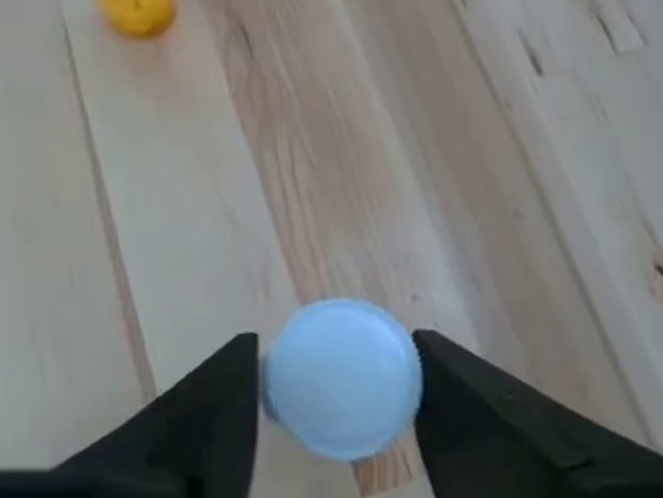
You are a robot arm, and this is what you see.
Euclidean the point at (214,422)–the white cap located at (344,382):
3.1 centimetres
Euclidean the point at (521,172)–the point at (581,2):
6.4 centimetres
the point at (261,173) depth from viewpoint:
16.8 centimetres
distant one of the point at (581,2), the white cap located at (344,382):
the point at (581,2)
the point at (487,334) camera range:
16.1 centimetres
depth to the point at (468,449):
8.0 centimetres
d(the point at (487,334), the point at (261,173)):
7.9 centimetres
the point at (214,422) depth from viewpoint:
6.7 centimetres
